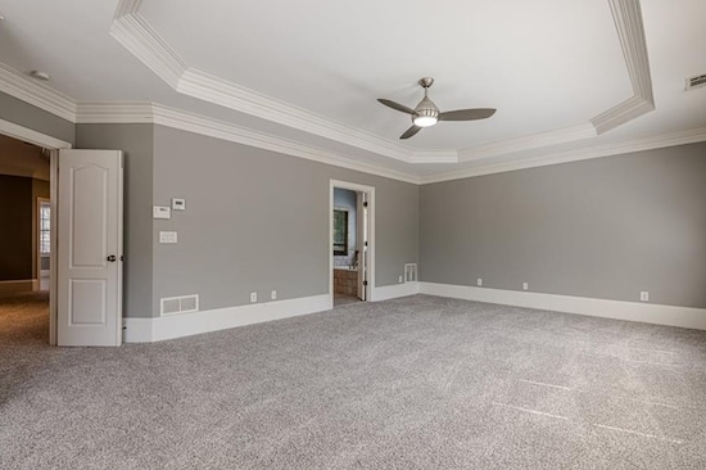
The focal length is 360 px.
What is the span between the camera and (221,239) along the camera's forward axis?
4754 millimetres

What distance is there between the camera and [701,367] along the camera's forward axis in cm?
328

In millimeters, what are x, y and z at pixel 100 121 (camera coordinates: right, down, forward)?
(-2865, -1284, 4169)

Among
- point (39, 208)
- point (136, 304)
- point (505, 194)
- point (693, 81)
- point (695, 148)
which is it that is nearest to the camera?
point (693, 81)

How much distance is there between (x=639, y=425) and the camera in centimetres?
224

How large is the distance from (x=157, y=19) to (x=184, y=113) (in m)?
1.60

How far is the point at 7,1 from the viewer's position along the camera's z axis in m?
2.39

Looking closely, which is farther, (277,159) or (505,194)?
(505,194)

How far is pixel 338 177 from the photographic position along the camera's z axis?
6313mm

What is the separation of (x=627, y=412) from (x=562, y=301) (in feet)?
12.6

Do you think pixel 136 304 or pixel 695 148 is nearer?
pixel 136 304

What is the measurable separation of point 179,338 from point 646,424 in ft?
14.3

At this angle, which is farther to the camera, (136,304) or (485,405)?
(136,304)

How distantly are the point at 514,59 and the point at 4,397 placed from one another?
16.1ft

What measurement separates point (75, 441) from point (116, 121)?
135 inches

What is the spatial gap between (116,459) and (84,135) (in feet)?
12.4

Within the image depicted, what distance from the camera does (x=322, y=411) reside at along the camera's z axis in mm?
2386

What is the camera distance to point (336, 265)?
1030 centimetres

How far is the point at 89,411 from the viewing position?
2.37 m

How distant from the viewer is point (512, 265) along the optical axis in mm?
6510

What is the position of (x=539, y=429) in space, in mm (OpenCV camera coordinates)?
(1139, 1189, 2179)

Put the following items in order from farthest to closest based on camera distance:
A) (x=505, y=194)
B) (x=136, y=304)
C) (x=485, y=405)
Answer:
(x=505, y=194) → (x=136, y=304) → (x=485, y=405)

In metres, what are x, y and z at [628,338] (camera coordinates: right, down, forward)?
(3.28, 1.24, 4.30)
